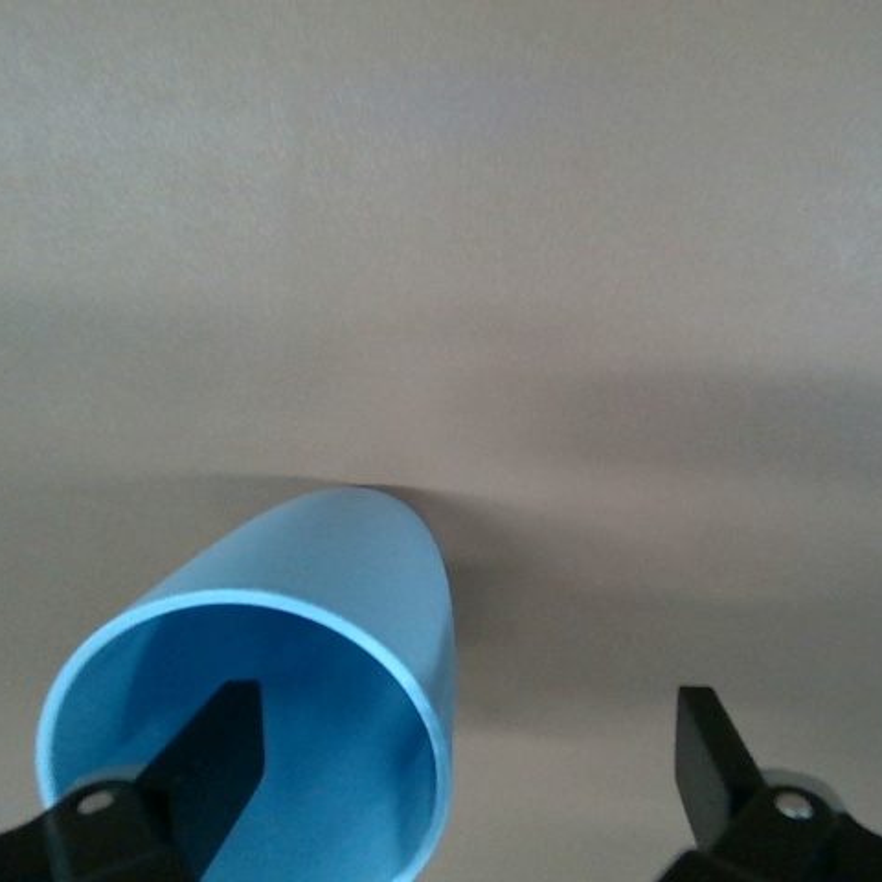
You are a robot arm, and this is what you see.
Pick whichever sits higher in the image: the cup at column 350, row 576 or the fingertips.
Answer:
the cup at column 350, row 576
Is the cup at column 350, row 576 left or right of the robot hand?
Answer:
left
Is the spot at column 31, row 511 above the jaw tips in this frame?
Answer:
yes
